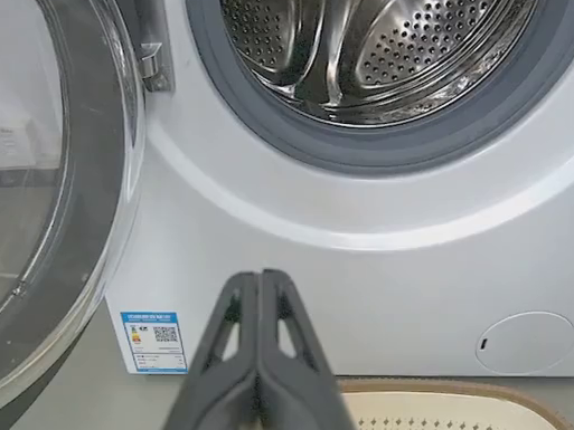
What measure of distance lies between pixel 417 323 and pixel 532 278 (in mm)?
133

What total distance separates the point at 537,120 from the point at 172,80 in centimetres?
33.5

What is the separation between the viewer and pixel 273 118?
0.520m

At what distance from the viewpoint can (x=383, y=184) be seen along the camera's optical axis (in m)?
0.550

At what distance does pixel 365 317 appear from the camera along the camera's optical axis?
627mm

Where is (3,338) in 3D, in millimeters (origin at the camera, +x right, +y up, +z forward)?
(-165, -72, 307)

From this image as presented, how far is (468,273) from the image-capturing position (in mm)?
586

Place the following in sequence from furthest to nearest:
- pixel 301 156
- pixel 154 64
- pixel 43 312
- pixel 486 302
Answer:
pixel 486 302, pixel 301 156, pixel 154 64, pixel 43 312

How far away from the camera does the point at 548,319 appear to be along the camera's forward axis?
62.2cm

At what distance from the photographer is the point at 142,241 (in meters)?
0.573

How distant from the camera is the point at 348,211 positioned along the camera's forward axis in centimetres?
56.7

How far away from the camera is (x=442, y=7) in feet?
2.505

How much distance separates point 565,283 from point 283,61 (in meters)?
0.516

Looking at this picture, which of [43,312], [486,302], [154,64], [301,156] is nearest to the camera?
[43,312]

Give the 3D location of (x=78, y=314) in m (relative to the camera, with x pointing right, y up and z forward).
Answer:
(-0.126, -0.060, 0.322)

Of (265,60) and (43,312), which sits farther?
(265,60)

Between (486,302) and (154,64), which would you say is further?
(486,302)

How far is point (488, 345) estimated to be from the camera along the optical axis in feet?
2.128

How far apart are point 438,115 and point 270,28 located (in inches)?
15.30

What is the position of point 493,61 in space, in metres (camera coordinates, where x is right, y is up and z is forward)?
(0.193, 0.143, 0.524)

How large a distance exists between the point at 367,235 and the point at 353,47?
38.7cm

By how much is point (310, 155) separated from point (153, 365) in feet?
1.144

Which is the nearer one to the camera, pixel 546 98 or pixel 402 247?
pixel 546 98
